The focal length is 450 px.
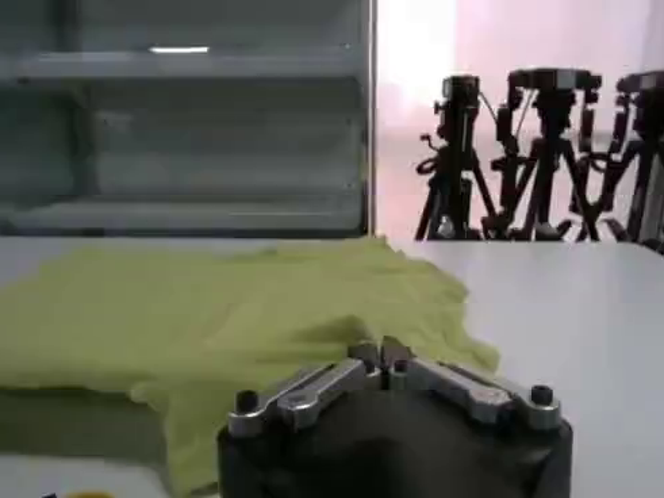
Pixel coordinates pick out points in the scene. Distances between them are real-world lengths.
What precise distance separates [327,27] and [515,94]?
60.8 centimetres

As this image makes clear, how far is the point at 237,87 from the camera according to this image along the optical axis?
1418 millimetres

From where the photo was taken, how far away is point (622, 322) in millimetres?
392

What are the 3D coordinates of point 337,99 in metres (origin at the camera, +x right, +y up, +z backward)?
(0.019, 0.460, -1.394)

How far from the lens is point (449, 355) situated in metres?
0.342

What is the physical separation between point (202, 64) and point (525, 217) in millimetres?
922

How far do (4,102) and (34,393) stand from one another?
1201 mm

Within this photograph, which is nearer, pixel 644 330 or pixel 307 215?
pixel 644 330

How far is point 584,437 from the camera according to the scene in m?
0.255

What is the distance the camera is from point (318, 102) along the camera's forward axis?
140.3cm

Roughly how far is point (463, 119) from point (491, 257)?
1.809 ft

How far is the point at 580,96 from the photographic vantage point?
122.1cm

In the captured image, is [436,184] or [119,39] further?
[119,39]

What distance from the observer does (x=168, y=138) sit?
148.9 centimetres

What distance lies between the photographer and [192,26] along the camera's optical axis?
1411 mm

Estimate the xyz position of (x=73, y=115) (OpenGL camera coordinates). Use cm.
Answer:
(-80.5, 41.5, -147.1)

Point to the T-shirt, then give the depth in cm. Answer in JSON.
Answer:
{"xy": [175, 325], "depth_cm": 41.9}

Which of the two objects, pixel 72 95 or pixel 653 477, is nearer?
pixel 653 477
